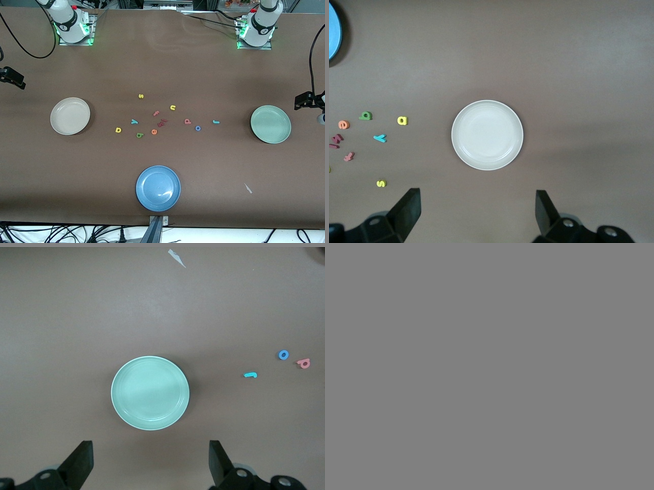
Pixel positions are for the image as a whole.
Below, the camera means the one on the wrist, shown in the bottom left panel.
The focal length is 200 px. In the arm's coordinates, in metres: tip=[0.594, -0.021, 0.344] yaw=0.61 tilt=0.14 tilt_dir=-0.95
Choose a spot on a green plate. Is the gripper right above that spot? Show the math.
Green plate: pixel (150, 392)
Spot straight below the gripper: (159, 363)
Gap right in the image ≈ -0.026 m
Gap up in the image ≈ -0.077 m
Image right, in the arm's axes = (cos(yaw), sin(yaw)) = (cos(0.61), sin(0.61)) = (0.820, 0.573)
Image up, in the arm's axes = (-sin(yaw), cos(yaw)) = (-0.573, 0.820)
Move = gap right × image right + gap up × image up = -0.026 × (0.820, 0.573) + (-0.077) × (-0.573, 0.820) = (0.023, -0.078) m
Goal = tip + move = (0.594, -0.021) + (0.023, -0.078) = (0.617, -0.099) m
Length of the move = √(0.023² + (-0.078)²) = 0.081 m
Lined up (within 0.02 m)? 0.081 ≥ 0.02, so no
